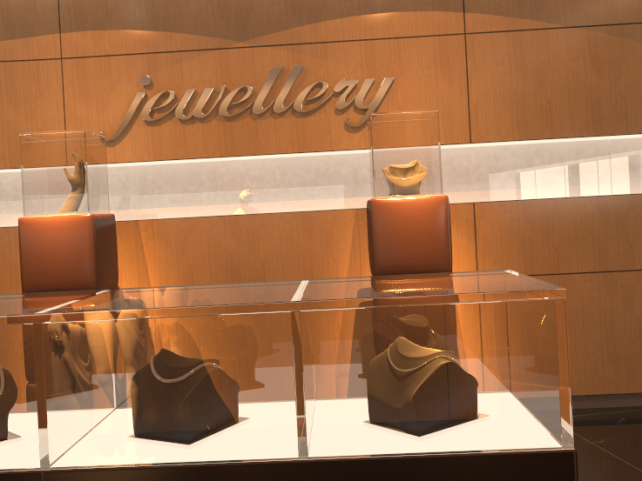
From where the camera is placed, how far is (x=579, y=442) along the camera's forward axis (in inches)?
182

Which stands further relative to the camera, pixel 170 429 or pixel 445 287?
pixel 445 287

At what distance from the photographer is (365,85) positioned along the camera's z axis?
5.21m

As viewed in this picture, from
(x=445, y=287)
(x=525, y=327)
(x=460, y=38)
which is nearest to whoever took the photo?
(x=525, y=327)

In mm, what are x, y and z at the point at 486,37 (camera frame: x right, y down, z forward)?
(1122, -1377, 5222)

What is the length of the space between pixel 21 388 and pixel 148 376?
31cm

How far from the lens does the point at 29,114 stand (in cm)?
531

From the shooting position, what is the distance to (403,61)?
5.24 metres

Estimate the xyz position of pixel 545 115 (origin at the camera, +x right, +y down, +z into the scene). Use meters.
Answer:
(1.52, -0.85, 5.23)

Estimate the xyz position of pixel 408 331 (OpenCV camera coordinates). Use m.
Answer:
(0.20, 0.21, 1.81)

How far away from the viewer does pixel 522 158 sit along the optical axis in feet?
17.2

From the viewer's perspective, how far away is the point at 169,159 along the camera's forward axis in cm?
531

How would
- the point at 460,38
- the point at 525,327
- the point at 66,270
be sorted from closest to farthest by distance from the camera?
the point at 525,327
the point at 66,270
the point at 460,38

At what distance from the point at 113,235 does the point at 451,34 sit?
262cm

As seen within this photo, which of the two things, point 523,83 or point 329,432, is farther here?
point 523,83

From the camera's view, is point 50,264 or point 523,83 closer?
point 50,264

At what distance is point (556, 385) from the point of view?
5.93ft

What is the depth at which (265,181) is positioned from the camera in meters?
5.30

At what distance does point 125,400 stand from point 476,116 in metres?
3.93

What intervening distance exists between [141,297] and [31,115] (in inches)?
146

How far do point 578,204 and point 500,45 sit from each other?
1.20 meters

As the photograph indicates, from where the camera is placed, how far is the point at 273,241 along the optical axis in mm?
5306

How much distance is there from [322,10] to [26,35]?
2062mm
